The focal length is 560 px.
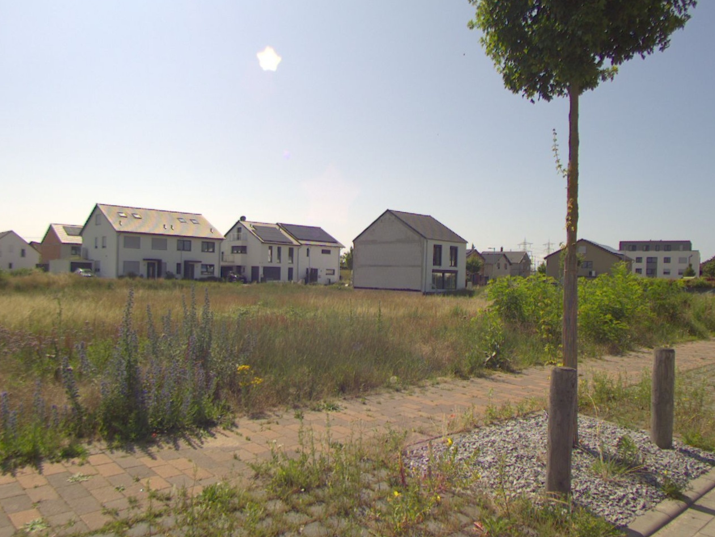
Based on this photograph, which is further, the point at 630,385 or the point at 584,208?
the point at 630,385

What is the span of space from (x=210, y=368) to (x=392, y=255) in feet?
205

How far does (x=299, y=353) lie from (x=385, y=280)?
62268 millimetres

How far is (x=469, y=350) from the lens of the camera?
8487 mm

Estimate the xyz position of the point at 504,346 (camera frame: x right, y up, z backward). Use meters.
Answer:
(2.50, -1.28, -9.65)

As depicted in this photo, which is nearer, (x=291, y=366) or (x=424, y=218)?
(x=291, y=366)

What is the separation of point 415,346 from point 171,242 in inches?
2600

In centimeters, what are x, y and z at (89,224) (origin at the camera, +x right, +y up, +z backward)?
(-3467, 549, -7149)

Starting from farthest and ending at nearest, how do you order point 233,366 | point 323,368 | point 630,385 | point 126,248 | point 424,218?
point 424,218 > point 126,248 > point 630,385 > point 323,368 > point 233,366

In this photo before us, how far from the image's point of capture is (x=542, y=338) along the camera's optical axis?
35.8 feet

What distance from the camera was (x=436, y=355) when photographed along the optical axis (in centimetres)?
857

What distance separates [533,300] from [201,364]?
9452mm

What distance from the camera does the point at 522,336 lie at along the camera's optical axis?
10.5m

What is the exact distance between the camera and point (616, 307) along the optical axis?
1353 centimetres

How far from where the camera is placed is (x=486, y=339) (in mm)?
8474

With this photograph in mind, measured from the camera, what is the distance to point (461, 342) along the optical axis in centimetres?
951

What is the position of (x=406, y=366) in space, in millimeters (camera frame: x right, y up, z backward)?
(658, -1280, -7676)

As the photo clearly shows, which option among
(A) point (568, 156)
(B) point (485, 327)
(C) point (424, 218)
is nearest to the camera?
(A) point (568, 156)

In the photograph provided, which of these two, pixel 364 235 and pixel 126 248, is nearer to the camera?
pixel 126 248

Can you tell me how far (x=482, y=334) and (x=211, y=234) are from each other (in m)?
66.0

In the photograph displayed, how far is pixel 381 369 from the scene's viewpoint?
724 cm

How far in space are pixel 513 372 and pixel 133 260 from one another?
64648 millimetres

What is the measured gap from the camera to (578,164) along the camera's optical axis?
193 inches
